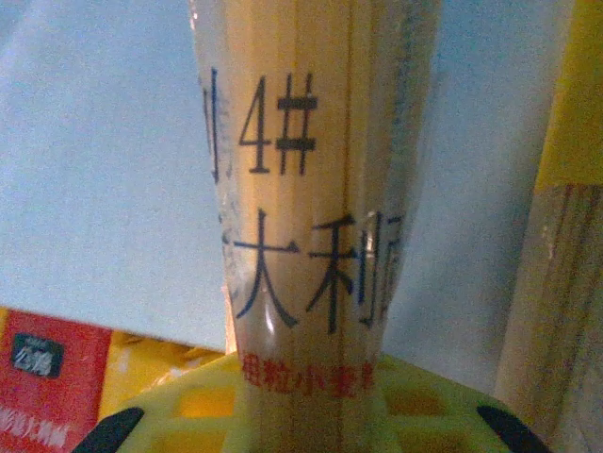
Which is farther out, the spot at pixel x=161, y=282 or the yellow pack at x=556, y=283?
Probably the spot at pixel x=161, y=282.

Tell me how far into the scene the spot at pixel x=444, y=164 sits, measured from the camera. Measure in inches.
5.1 in from the camera.

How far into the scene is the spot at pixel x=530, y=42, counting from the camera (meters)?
0.126 m or so.

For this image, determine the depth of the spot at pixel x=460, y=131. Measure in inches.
5.1 in or so.

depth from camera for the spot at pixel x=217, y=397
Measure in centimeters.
The depth is 6.8 cm.

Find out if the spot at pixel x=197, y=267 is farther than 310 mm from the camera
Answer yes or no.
No

